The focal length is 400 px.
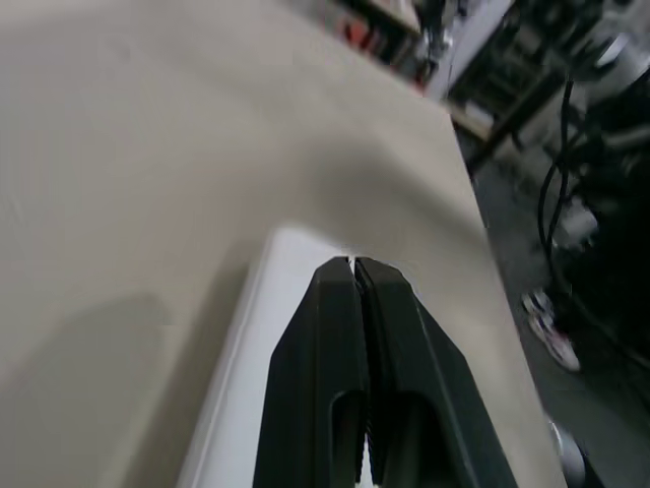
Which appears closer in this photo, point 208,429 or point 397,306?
point 397,306

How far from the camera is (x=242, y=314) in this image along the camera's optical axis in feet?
0.472

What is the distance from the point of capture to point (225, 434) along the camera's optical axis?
11.3 cm

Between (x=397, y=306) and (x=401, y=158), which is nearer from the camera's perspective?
(x=397, y=306)

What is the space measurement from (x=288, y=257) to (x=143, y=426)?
8.6 cm

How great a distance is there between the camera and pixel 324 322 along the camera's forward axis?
67mm

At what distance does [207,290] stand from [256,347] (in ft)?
0.096

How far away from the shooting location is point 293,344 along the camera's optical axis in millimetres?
67

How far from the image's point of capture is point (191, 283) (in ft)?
0.480

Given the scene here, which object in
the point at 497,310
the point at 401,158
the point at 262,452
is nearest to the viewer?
the point at 262,452

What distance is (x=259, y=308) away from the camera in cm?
14.7

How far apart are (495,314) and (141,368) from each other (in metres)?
0.205

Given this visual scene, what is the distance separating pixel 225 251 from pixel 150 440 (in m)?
0.075

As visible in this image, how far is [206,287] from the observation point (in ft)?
0.485

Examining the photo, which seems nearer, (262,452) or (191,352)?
(262,452)

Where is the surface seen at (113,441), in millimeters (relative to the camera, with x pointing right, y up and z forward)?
(-55, -51, 103)

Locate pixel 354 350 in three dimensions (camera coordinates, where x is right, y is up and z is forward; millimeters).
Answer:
(5, -16, 63)

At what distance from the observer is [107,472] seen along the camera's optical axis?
0.098 meters

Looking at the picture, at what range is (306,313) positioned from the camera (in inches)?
2.81

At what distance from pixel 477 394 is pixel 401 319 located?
0.054 feet

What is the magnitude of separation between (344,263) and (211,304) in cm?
7.5

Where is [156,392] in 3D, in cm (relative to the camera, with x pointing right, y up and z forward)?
(-4.8, -4.3, 11.5)

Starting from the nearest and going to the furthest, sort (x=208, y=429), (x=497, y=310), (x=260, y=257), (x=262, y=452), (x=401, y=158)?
1. (x=262, y=452)
2. (x=208, y=429)
3. (x=260, y=257)
4. (x=497, y=310)
5. (x=401, y=158)
